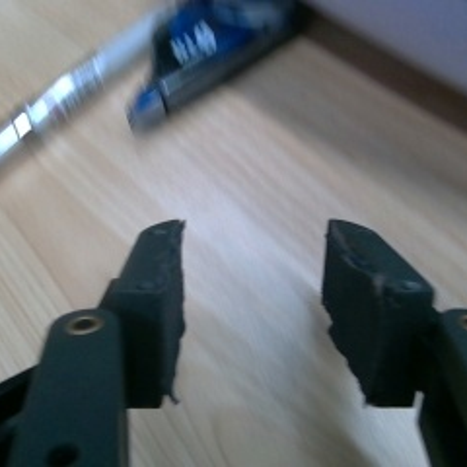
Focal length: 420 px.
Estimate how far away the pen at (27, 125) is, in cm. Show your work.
Real size ≈ 1.1 cm
Edges: (16, 111), (35, 136)
Apparent size = √((35 − 16)² + (136 − 111)²) = 31 px
Distance from the camera = focal length × real size ÷ apparent size = 420 × 1.1 ÷ 31 = 14.9 cm
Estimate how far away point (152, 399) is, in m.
0.074
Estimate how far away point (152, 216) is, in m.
0.135
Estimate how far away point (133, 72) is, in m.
0.170
